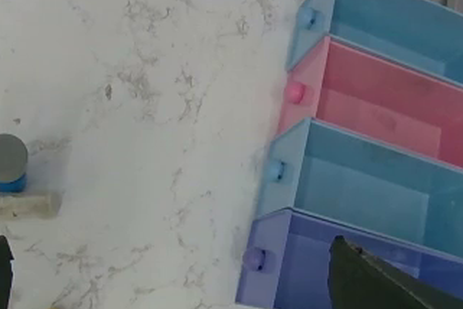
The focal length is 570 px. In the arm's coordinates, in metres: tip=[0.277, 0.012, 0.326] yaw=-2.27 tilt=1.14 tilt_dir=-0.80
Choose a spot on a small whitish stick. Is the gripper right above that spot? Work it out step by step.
Small whitish stick: at (19, 207)
Going straight down, the gripper lands at: (86, 303)
Gap right in the picture: about -0.056 m
Gap up in the picture: about 0.072 m
Picture right, in the arm's axes = (cos(yaw), sin(yaw)) = (cos(-2.27), sin(-2.27)) = (-0.644, -0.765)
Picture up, in the arm's axes = (-sin(yaw), cos(yaw)) = (0.765, -0.644)
Move = gap right * picture right + gap up * picture up = -0.056 * (-0.644, -0.765) + 0.072 * (0.765, -0.644) = (0.091, -0.004) m
New position = tip + move = (0.277, 0.012) + (0.091, -0.004) = (0.368, 0.008) m
Length of the move = sqrt(0.091^2 + (-0.004)^2) = 0.091 m
Lined up (within 0.02 m)? 0.091 >= 0.02, so no
